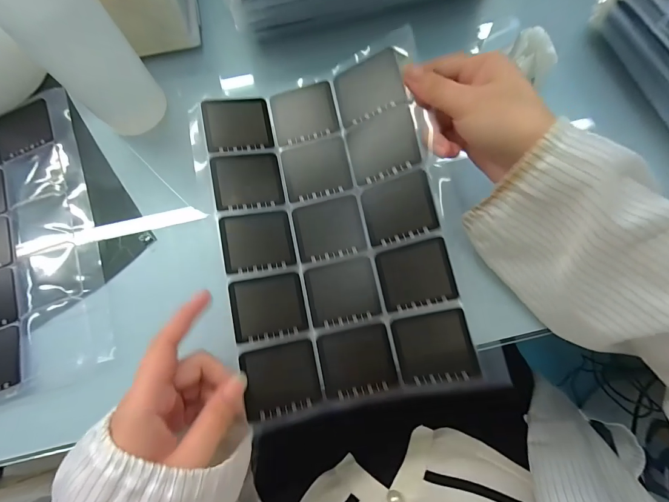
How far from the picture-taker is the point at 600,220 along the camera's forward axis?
202mm

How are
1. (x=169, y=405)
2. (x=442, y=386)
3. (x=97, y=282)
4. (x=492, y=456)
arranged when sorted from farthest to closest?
(x=492, y=456) > (x=97, y=282) > (x=442, y=386) > (x=169, y=405)

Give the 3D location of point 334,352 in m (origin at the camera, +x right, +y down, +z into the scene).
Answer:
(0.000, 0.079, 0.264)

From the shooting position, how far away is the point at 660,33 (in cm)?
29.6

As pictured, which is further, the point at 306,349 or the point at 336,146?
the point at 336,146

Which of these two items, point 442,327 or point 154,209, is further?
point 154,209

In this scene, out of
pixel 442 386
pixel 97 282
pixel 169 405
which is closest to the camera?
pixel 169 405

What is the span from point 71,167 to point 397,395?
35.4 cm

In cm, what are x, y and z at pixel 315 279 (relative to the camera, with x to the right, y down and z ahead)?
(-1.5, 2.3, 27.5)

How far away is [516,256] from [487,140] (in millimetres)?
88

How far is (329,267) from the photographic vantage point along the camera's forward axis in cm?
27.7

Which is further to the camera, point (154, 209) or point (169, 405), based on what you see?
point (154, 209)

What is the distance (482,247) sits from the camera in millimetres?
270

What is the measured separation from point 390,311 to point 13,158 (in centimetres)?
37.8

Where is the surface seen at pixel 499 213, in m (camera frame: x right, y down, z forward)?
(0.116, -0.027, 0.240)

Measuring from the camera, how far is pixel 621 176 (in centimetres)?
20.7

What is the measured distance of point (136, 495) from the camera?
17.8 centimetres

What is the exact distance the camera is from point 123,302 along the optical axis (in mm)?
290

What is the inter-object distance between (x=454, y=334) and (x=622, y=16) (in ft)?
1.125

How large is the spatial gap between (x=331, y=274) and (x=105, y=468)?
180mm

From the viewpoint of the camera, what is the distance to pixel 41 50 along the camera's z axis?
0.804 feet

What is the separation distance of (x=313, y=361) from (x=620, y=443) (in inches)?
16.04

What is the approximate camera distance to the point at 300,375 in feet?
0.844
